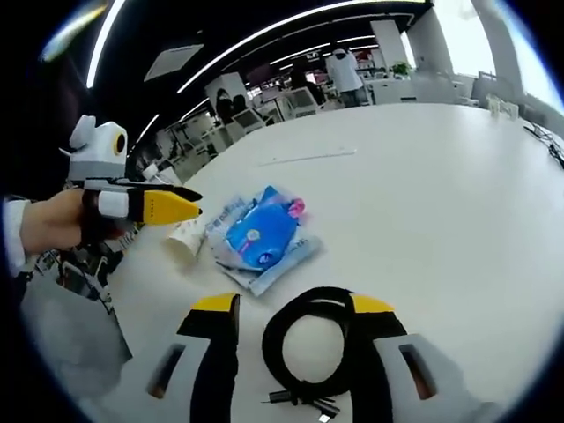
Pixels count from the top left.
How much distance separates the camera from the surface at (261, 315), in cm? about 18.2 cm
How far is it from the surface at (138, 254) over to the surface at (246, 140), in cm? about 77.0 cm
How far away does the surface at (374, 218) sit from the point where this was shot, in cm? about 23.1 cm
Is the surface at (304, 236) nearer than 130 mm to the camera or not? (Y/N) N
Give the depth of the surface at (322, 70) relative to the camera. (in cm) about 246.2 cm
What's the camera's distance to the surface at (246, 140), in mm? about 936 mm
